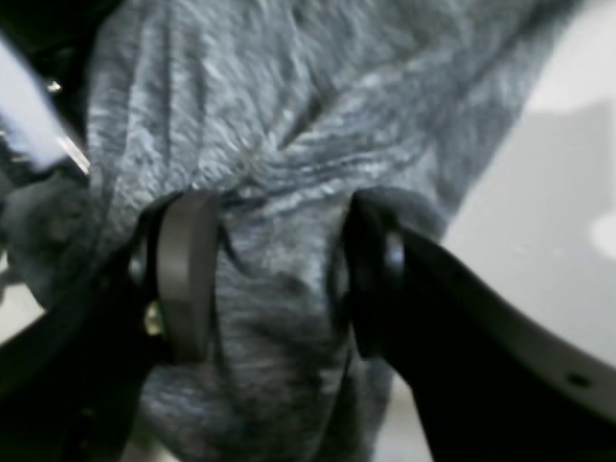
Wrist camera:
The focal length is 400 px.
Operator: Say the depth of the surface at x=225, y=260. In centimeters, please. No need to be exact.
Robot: The camera is 10 cm from the surface at x=225, y=260.
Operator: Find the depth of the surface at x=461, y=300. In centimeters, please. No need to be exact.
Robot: That's 7 cm.
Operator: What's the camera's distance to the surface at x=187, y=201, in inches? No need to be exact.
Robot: Somewhere near 4 in.
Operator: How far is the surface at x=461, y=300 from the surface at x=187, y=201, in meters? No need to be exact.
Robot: Roughly 0.06 m in a straight line.
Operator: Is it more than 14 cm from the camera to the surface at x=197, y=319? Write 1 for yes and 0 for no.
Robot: 0
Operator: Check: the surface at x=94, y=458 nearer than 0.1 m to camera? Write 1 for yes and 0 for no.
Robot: 1
